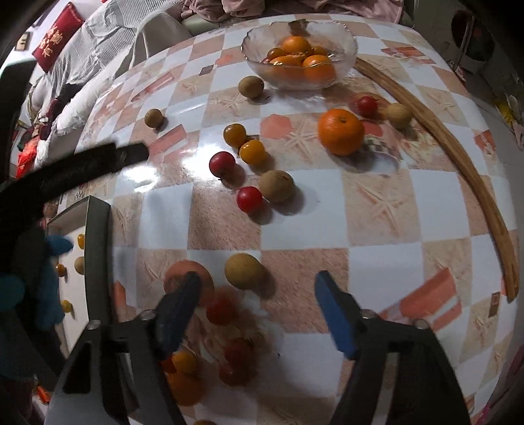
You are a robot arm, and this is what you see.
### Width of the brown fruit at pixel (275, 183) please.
It's about 2.4 centimetres across.

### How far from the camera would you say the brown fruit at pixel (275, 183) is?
13.8 centimetres.

